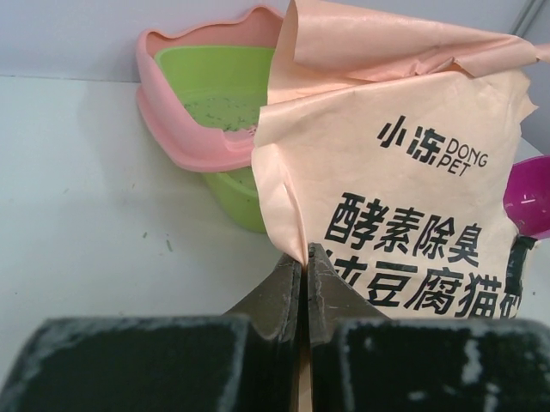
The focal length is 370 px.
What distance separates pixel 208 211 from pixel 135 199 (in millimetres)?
81

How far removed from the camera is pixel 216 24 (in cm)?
59.1

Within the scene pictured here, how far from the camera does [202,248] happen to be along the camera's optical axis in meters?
0.396

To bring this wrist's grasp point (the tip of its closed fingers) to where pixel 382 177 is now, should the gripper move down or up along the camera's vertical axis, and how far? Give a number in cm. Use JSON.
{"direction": "up", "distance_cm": 2.9}

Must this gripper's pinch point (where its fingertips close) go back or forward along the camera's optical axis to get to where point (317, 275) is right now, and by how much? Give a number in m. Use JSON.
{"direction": "back", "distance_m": 0.043}

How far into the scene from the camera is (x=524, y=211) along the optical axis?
0.822 feet

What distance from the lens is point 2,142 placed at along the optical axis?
455mm

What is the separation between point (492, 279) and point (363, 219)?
0.098 metres

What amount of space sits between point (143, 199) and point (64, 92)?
0.813 feet

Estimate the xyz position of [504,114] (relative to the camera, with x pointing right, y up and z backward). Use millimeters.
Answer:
(101, 41, -154)

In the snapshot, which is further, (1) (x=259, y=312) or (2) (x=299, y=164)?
(2) (x=299, y=164)

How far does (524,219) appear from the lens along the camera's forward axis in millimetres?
247

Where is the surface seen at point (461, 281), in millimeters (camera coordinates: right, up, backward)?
(93, -38, -176)

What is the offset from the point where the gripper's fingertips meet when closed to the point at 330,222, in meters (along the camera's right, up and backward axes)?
(0.008, 0.012, 0.012)

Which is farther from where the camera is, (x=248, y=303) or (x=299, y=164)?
(x=299, y=164)

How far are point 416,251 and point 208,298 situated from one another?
24.0 cm

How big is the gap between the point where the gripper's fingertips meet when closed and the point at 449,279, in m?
0.078

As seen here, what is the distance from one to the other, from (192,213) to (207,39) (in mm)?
317

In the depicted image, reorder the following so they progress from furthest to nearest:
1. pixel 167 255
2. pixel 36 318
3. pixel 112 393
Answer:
pixel 167 255, pixel 36 318, pixel 112 393

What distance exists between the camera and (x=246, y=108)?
1.994ft

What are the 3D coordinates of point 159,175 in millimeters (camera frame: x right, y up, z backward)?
(-140, 37, -465)

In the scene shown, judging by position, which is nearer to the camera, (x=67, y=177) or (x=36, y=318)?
(x=36, y=318)

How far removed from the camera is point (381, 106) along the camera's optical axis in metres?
0.125

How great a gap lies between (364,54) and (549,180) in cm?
22.3

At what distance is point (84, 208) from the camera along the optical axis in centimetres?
40.7

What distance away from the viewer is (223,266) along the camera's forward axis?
1.261ft

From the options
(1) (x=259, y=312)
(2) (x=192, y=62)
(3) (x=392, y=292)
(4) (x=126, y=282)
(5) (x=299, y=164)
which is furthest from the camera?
(2) (x=192, y=62)
